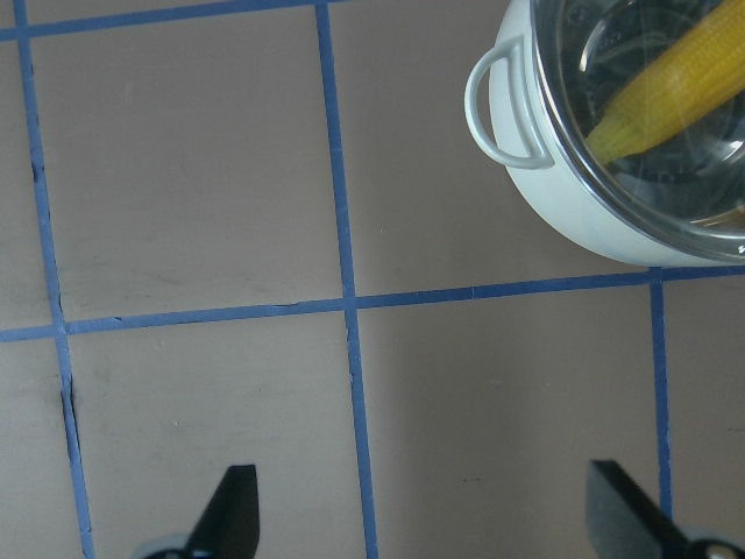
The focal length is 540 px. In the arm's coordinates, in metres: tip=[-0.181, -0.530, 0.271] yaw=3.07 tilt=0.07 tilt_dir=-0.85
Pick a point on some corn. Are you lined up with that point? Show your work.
Corn: at (696, 75)
Spot straight below the gripper: (407, 333)
Gap right in the image ≈ 0.175 m
Gap up in the image ≈ 0.172 m
Image right, in the arm's axes = (cos(yaw), sin(yaw)) = (cos(3.07), sin(3.07)) = (-0.997, 0.072)
Image up, in the arm's axes = (-sin(yaw), cos(yaw)) = (-0.072, -0.997)
Move = gap right × image right + gap up × image up = 0.175 × (-0.997, 0.072) + 0.172 × (-0.072, -0.997) = (-0.187, -0.159) m
Target = tip + move = (-0.181, -0.530) + (-0.187, -0.159) = (-0.368, -0.689) m
Length of the move = √((-0.187)² + (-0.159)²) = 0.245 m
Lined up (within 0.02 m)? 0.245 ≥ 0.02, so no
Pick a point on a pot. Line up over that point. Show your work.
Pot: at (590, 41)
Spot straight below the gripper: (407, 333)
Gap right in the image ≈ 0.125 m
Gap up in the image ≈ 0.209 m
Image right, in the arm's axes = (cos(yaw), sin(yaw)) = (cos(3.07), sin(3.07)) = (-0.997, 0.072)
Image up, in the arm's axes = (-sin(yaw), cos(yaw)) = (-0.072, -0.997)
Move = gap right × image right + gap up × image up = 0.125 × (-0.997, 0.072) + 0.209 × (-0.072, -0.997) = (-0.140, -0.199) m
Target = tip + move = (-0.181, -0.530) + (-0.140, -0.199) = (-0.321, -0.729) m
Length of the move = √((-0.140)² + (-0.199)²) = 0.243 m
Lined up already (within 0.02 m)? 0.243 ≥ 0.02, so no
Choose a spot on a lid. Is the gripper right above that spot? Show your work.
Lid: at (679, 191)
Spot straight below the gripper: (407, 333)
Gap right in the image ≈ 0.186 m
Gap up in the image ≈ 0.106 m
Image right, in the arm's axes = (cos(yaw), sin(yaw)) = (cos(3.07), sin(3.07)) = (-0.997, 0.072)
Image up, in the arm's axes = (-sin(yaw), cos(yaw)) = (-0.072, -0.997)
Move = gap right × image right + gap up × image up = 0.186 × (-0.997, 0.072) + 0.106 × (-0.072, -0.997) = (-0.193, -0.092) m
Target = tip + move = (-0.181, -0.530) + (-0.193, -0.092) = (-0.374, -0.622) m
Length of the move = √((-0.193)² + (-0.092)²) = 0.214 m
Lined up (within 0.02 m)? 0.214 ≥ 0.02, so no
